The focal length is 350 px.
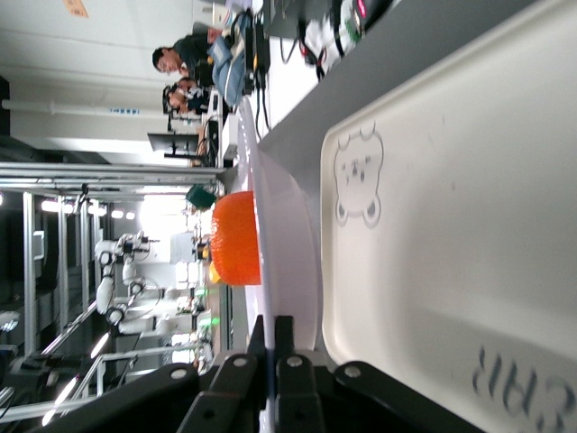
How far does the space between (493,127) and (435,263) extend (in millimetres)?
99

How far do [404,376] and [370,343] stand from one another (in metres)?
0.056

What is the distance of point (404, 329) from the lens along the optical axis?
28.6cm

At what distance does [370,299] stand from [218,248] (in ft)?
0.598

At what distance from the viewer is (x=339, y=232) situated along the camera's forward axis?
40.5 cm

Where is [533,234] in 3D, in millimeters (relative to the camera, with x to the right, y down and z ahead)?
(127, 9, 182)

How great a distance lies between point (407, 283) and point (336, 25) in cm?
30.4

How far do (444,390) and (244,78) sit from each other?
929 mm

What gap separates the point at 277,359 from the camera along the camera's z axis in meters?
0.124

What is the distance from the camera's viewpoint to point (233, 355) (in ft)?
0.409

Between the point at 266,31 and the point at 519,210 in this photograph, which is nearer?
the point at 519,210

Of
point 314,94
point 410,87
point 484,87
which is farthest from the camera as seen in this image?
point 314,94

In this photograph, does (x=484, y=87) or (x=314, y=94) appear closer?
(x=484, y=87)

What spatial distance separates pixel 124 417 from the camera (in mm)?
94

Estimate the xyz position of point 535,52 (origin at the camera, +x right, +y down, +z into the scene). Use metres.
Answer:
(0.127, -0.086, 0.180)

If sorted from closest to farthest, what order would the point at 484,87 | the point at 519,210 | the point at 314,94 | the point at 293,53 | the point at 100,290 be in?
the point at 519,210
the point at 484,87
the point at 314,94
the point at 293,53
the point at 100,290

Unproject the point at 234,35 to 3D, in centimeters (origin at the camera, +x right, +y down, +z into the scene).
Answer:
(-16.9, -54.8, 104.4)

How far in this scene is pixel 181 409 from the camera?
4.23 inches

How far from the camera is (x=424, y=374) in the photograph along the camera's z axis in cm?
26.1

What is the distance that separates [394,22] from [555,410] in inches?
11.70

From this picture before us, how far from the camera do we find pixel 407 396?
3.90 inches

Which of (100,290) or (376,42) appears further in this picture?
(100,290)

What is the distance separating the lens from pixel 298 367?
0.115m
